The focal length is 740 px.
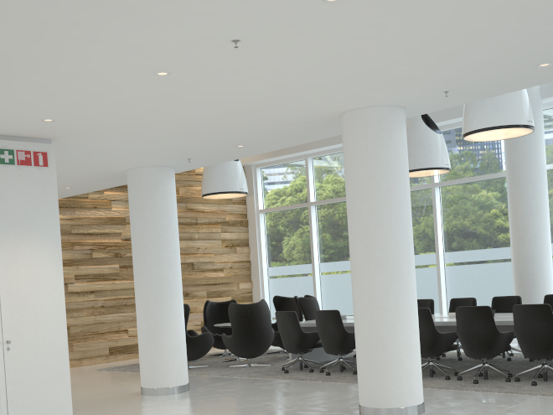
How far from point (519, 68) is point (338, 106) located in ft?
5.67

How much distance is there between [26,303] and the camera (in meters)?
7.54

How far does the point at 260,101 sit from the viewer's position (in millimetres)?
7001

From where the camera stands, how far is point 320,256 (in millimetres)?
17057

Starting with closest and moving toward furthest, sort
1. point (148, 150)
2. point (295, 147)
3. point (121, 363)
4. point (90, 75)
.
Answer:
point (90, 75) < point (148, 150) < point (121, 363) < point (295, 147)

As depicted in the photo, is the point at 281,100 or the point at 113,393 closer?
the point at 281,100

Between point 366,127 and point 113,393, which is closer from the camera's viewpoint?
point 366,127

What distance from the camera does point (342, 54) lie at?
18.9 ft

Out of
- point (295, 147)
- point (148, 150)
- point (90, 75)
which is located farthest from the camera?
point (295, 147)

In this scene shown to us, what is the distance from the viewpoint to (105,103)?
6.70 m

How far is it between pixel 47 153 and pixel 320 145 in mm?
9233

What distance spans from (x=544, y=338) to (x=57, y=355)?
218 inches

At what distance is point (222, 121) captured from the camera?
25.5 ft

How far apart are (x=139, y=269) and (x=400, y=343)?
165 inches

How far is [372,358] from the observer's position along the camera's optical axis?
7.32 metres

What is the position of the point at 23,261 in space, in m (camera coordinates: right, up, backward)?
(-2.60, -0.56, -7.60)

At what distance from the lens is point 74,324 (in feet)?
47.9

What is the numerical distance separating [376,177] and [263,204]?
10826 millimetres

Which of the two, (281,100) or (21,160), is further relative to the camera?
(21,160)

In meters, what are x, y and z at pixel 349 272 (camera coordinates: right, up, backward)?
(1.63, -1.46, -16.51)

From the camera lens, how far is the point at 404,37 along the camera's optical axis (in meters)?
5.46

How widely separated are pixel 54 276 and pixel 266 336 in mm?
5239

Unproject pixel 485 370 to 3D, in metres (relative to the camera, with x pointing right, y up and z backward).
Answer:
(2.64, -2.05, -9.24)
